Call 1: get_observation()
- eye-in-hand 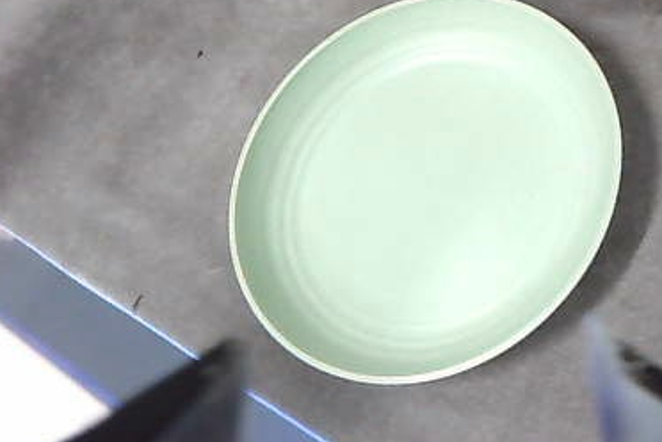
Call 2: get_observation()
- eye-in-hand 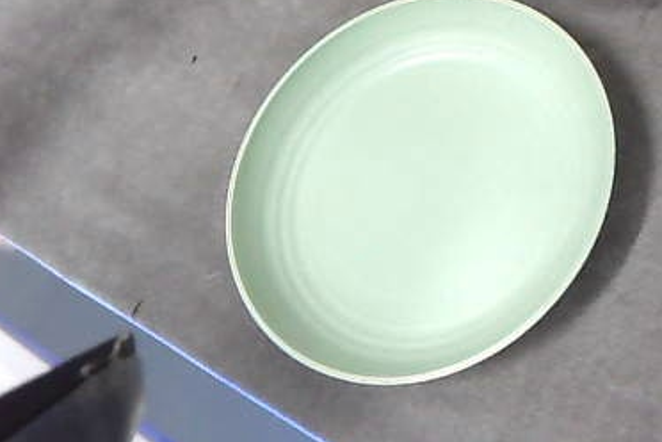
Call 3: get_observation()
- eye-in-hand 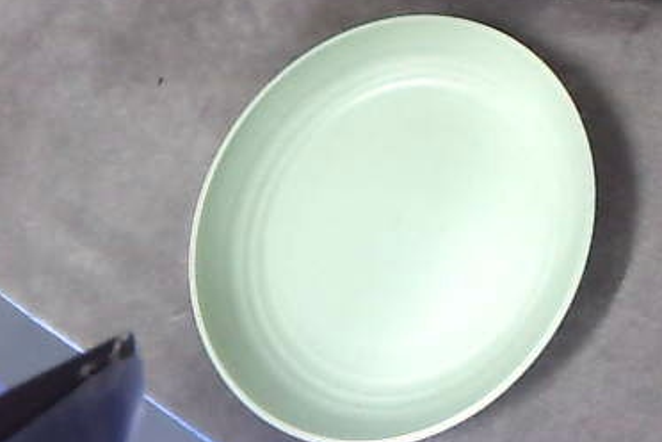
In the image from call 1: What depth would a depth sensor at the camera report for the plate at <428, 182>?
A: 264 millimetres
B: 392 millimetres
B
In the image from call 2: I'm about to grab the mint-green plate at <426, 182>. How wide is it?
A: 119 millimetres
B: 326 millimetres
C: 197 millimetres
C
